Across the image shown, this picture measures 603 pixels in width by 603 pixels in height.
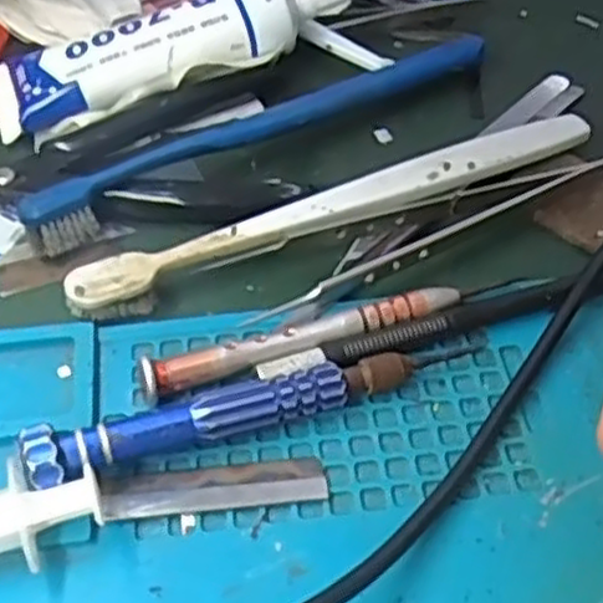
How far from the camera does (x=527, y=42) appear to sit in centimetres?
37.4

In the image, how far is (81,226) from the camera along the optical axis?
28.0 centimetres

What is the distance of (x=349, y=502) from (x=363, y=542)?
1.1 centimetres

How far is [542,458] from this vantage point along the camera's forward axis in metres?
0.232

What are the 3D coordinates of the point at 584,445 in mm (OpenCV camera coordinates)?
(74, 38, 234)

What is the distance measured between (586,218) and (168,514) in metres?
0.166

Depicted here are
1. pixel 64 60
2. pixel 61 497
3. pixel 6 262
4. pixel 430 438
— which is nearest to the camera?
pixel 61 497

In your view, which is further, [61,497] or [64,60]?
[64,60]

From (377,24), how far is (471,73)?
52mm

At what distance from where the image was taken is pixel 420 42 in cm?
37.0

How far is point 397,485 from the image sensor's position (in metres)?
0.227

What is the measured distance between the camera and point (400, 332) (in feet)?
0.833

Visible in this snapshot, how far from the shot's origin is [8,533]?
0.659ft

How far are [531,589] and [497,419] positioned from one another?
0.048 metres

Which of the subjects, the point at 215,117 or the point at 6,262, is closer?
the point at 6,262

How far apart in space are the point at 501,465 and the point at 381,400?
3.6 centimetres

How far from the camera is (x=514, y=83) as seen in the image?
0.358m

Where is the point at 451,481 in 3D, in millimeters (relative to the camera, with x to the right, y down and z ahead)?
(38, 46, 227)

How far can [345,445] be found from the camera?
0.235m

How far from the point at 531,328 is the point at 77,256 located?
14.1cm

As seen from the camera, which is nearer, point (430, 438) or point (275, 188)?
point (430, 438)

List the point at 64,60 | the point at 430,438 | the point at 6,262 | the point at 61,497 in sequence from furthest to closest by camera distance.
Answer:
the point at 64,60
the point at 6,262
the point at 430,438
the point at 61,497

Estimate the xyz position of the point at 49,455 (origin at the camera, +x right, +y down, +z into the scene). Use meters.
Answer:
(-0.060, 0.037, 0.212)
